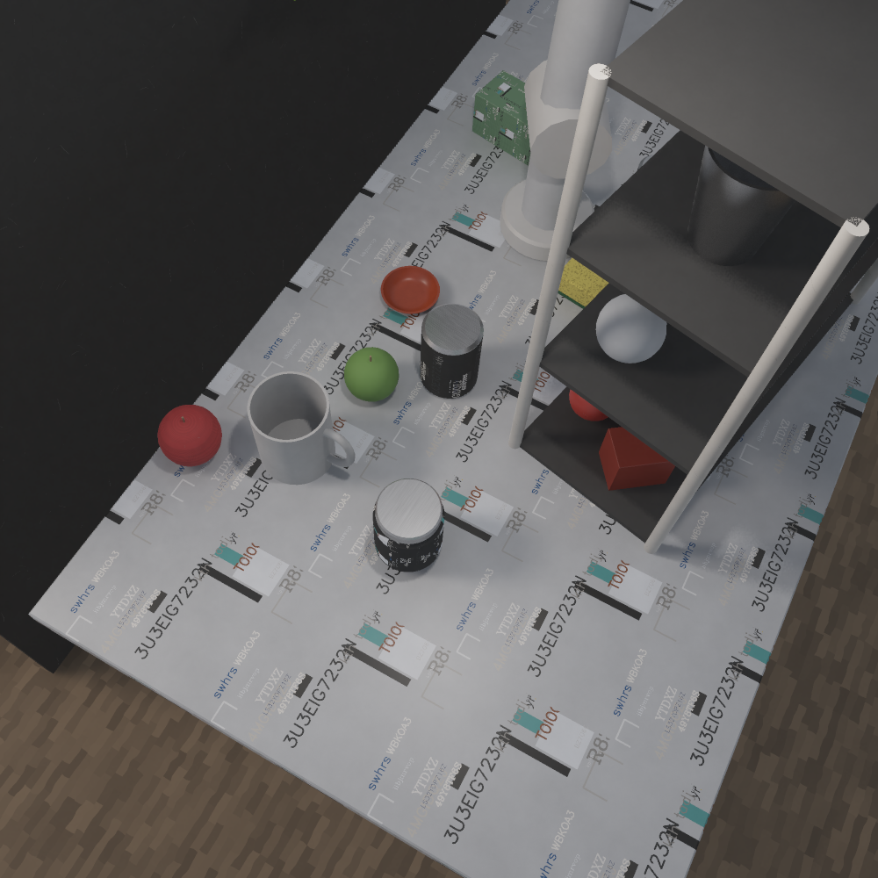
**Question:** So is the mug at [294, 418] further from the camera than 200 cm, would you say? True or false?
**Answer:** False.

**Question:** So is the jar at [408, 525] further from the camera than 60 cm, would you say? True or false?
**Answer:** True.

**Question:** So is the spot at pixel [88, 342] further from the camera than 260 cm, would you say? True or false?
**Answer:** False.

**Question:** So is the bowl at [410, 290] further from the camera than 300 cm, would you say? True or false?
**Answer:** False.

**Question:** So is the ball at [629, 330] further from the camera than 49 cm, would you say? True or false?
**Answer:** True.

**Question:** So is the spot at pixel [797, 433] further from the camera than 250 cm, would you say? True or false?
**Answer:** False.

**Question:** Estimate depth: the spot at pixel [448, 95]. Reply in plain English.
**Answer:** The depth of the spot at pixel [448, 95] is 144.8 cm.

**Question:** Out of the spot at pixel [446, 331] and the spot at pixel [506, 128], which is closer in? Reply in plain English.
**Answer:** Checking the spot at pixel [446, 331] against the spot at pixel [506, 128], the one with less depth is the spot at pixel [446, 331].

